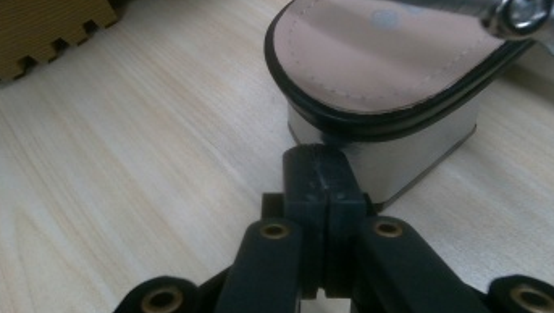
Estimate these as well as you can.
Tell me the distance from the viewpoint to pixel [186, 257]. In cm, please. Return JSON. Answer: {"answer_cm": 12.2}
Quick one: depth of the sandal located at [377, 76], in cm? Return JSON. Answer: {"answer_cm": 8.4}
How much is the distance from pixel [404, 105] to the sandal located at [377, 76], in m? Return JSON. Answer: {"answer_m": 0.010}
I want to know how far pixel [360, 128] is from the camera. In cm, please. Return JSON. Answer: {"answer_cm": 8.1}
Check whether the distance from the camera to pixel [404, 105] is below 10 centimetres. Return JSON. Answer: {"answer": true}
